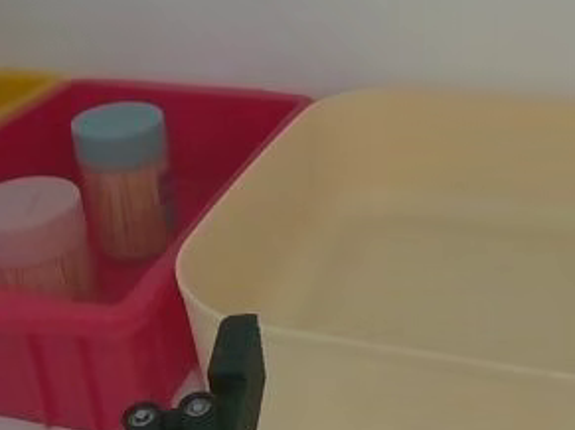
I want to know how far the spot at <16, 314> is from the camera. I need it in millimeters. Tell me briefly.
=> The z-distance from the camera to the spot at <16, 314> is 328 mm.
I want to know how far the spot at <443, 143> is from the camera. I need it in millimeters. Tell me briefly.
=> The z-distance from the camera to the spot at <443, 143> is 487 mm.
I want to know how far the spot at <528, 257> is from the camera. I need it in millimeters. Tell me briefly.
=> The z-distance from the camera to the spot at <528, 257> is 452 mm.
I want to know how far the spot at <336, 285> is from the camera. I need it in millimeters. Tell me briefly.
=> The z-distance from the camera to the spot at <336, 285> is 444 mm.
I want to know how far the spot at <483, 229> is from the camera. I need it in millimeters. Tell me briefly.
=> The z-distance from the camera to the spot at <483, 229> is 476 mm.
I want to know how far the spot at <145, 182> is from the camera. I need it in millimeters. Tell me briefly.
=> The z-distance from the camera to the spot at <145, 182> is 444 mm.
